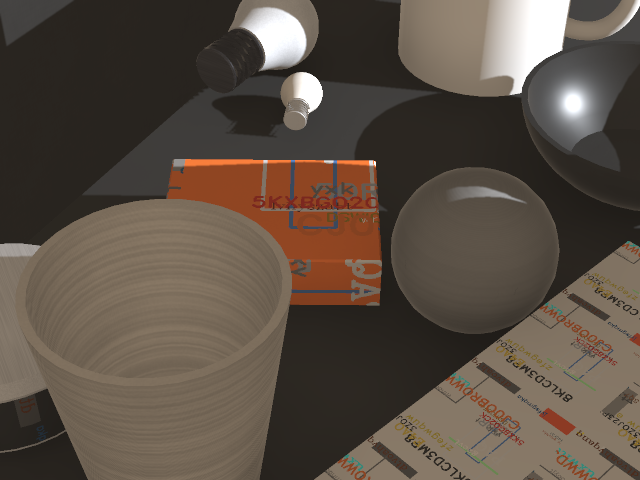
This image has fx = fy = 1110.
> Give me the range from the camera to the surface at column 39, row 317. (in centimetres) No need to be exact.
Close to 35cm.
> Distance of the bulb near column 300, row 98 from camera < 26cm? Reply YES or NO.
NO.
> How far away does the cup near column 155, row 323 sit from the point where this was shot? (in centimetres) No need to be exact.
Somewhere near 39cm.
> Can you estimate how far the ball near column 474, row 250 is from the bulb near column 300, row 98? (in centimetres) No need to be exact.
approx 18cm
> Is the surface at column 547, row 30 nearer to the camera than the ball near column 474, row 250, or the other way round?
The nearer one is the ball near column 474, row 250.
